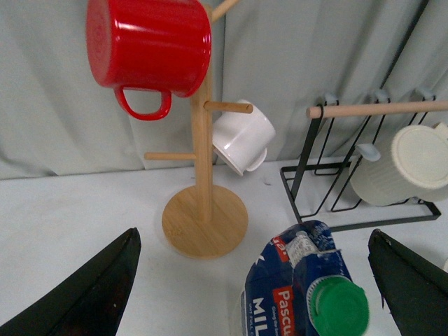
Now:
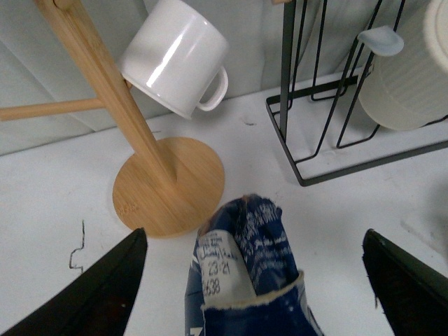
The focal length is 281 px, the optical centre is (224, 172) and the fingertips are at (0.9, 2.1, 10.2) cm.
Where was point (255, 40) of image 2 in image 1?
[283, 128]
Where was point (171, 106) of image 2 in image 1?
[236, 165]
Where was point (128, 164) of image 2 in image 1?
[174, 199]
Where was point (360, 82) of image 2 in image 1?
[353, 170]
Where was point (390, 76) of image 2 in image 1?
[371, 170]
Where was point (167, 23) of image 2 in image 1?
[243, 116]
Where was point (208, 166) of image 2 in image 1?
[237, 211]
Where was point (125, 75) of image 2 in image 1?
[212, 142]
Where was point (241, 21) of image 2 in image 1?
[277, 115]
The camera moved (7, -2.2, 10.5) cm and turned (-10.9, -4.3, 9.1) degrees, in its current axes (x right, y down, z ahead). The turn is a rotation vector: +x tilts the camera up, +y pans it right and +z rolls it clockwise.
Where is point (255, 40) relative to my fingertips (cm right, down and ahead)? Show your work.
Match in image 1: (283, 128)
Lens distortion: small
With the camera's turn undone = (283, 128) rotated by (10.9, 4.3, -9.1) degrees = (296, 58)
Shift in x = 296 − 255 = 41 px
Pixels from centre = 296 − 224 = 72 px
Depth = (focal length × move right − pixels from centre × move ahead) ÷ shift = (281 × 7 − 72 × 10.5) ÷ 41 = (1967 − 756) ÷ 41 = 1211 ÷ 41 = 29.5 cm
Right of the camera = (x − centre x) × depth ÷ focal length = (255 − 224) × 29.5 ÷ 281 = 3.3 cm
Down from the camera = (y − centre y) × depth ÷ focal length = (40 − 172) × 29.5 ÷ 281 = -13.9 cm
From the fingertips = (right, down, depth) − fingertips = (3.3, -13.9, 29.5) − (0.9, 2.1, 10.2) = (2.4, -16.0, 19.3) cm
Between the fingers? no
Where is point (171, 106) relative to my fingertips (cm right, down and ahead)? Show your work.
Match in image 1: (236, 165)
Lens distortion: small
With the camera's turn undone = (236, 165) rotated by (10.9, 4.3, -9.1) degrees = (252, 107)
Shift in x = 252 − 171 = 81 px
Pixels from centre = 252 − 224 = 28 px
Depth = (focal length × move right − pixels from centre × move ahead) ÷ shift = (281 × 7 − 28 × 10.5) ÷ 81 = (1967 − 294) ÷ 81 = 1673 ÷ 81 = 20.7 cm
Right of the camera = (x − centre x) × depth ÷ focal length = (171 − 224) × 20.7 ÷ 281 = -3.9 cm
Down from the camera = (y − centre y) × depth ÷ focal length = (106 − 172) × 20.7 ÷ 281 = -4.9 cm
From the fingertips = (right, down, depth) − fingertips = (-3.9, -4.9, 20.7) − (0.9, 2.1, 10.2) = (-4.8, -7.0, 10.5) cm
Between the fingers? no
